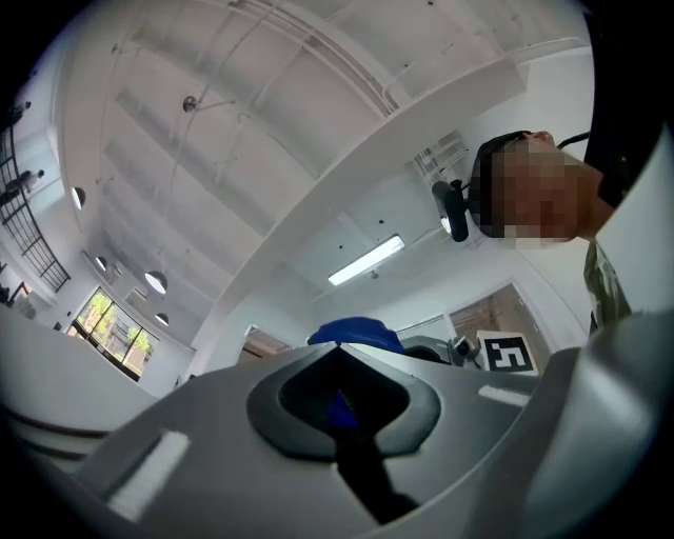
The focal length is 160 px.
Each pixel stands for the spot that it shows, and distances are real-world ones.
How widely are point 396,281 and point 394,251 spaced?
1.050 meters

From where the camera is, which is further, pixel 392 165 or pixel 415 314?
pixel 415 314

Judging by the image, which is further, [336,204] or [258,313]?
[258,313]

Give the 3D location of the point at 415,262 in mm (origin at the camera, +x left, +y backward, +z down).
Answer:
(-1424, -2734, -104)

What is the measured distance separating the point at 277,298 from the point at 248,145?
273.3cm

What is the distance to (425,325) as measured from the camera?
200.5 cm

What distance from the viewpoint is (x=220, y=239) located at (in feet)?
9.344

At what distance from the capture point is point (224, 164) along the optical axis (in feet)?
6.359

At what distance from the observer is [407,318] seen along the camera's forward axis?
2.254 meters

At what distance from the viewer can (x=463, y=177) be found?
171.3cm

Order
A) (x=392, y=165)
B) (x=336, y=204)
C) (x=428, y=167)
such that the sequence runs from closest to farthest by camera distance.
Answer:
(x=392, y=165) < (x=336, y=204) < (x=428, y=167)

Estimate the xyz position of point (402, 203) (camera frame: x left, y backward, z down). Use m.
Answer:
(-0.997, -2.231, -0.990)

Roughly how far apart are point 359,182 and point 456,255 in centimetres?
234.0

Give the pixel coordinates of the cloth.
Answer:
(357, 331)

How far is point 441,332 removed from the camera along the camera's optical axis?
1807mm

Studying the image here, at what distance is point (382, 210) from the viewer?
2339 mm

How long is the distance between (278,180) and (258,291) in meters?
2.006

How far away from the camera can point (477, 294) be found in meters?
1.702
